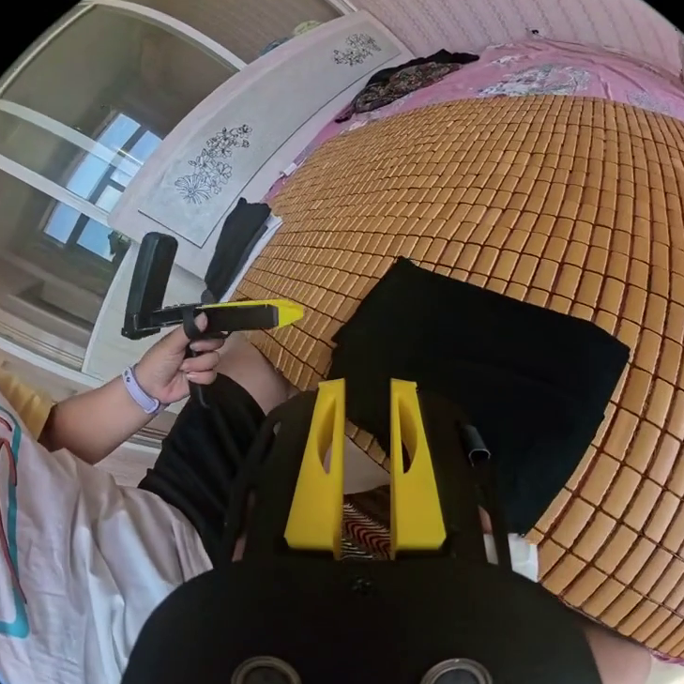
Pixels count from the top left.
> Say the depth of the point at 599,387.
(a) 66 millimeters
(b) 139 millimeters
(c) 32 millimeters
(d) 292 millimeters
b
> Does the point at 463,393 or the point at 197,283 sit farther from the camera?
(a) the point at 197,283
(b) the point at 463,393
a
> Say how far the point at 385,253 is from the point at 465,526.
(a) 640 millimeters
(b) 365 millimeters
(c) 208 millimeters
b
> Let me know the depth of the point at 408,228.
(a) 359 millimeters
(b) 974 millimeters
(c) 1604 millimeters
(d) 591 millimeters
a
